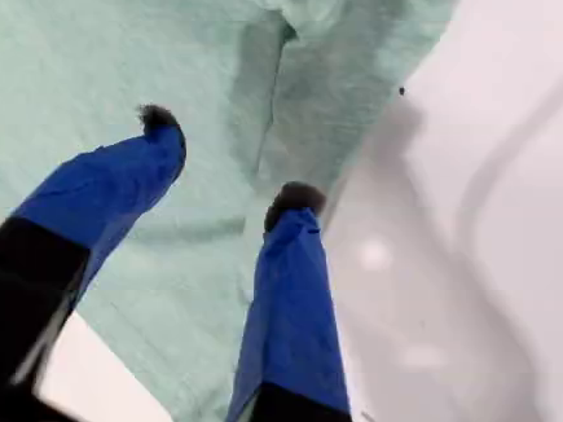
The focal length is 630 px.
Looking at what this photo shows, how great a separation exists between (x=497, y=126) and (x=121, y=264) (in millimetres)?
183

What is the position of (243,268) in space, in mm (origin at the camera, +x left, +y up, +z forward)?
(16, -24, 267)

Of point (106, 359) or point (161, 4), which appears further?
point (106, 359)

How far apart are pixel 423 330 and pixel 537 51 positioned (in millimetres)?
107

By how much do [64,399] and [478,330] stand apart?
0.824ft

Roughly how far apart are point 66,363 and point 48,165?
0.423 feet

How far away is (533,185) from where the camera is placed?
20.8 cm

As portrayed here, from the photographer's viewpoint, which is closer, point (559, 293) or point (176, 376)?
point (559, 293)

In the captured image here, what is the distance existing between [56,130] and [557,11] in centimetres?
19.7

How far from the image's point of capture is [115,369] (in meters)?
0.337

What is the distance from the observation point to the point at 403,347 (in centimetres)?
24.8

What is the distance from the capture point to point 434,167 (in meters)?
0.218

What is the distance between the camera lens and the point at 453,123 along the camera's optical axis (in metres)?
0.211

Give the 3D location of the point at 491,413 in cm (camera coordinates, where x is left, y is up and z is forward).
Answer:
(-8.1, -7.8, 24.3)

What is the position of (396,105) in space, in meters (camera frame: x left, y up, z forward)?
(-0.038, 0.035, 0.215)

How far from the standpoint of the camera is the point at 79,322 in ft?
1.109

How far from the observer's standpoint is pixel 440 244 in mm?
227

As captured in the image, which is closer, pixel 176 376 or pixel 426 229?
pixel 426 229

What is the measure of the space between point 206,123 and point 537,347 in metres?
0.146

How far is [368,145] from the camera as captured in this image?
0.224 meters

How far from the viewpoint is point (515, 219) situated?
214 millimetres
